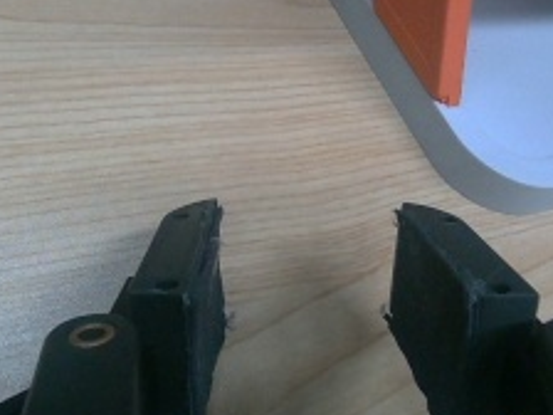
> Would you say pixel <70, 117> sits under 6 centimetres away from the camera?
no
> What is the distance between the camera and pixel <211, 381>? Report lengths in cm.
9 centimetres
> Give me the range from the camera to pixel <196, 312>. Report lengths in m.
0.07 metres
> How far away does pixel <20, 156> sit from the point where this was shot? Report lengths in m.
0.12 metres
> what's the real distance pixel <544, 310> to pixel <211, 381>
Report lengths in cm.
8 centimetres
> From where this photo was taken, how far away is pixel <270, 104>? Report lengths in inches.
6 inches
